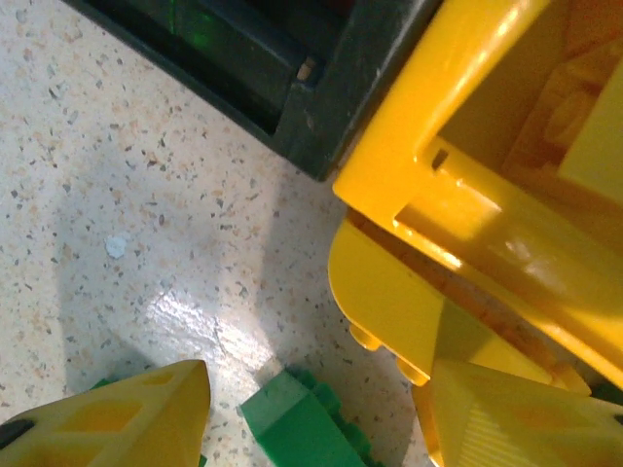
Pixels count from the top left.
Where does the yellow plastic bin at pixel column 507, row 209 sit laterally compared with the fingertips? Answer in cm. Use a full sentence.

With respect to the gripper tips, the lateral displacement of the yellow plastic bin at pixel column 507, row 209 is 4 cm right.

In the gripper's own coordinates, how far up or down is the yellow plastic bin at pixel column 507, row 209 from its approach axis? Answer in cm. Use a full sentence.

On the wrist cam picture, the yellow plastic bin at pixel column 507, row 209 is away from where the fingers aim, vertically, by 5 cm up.

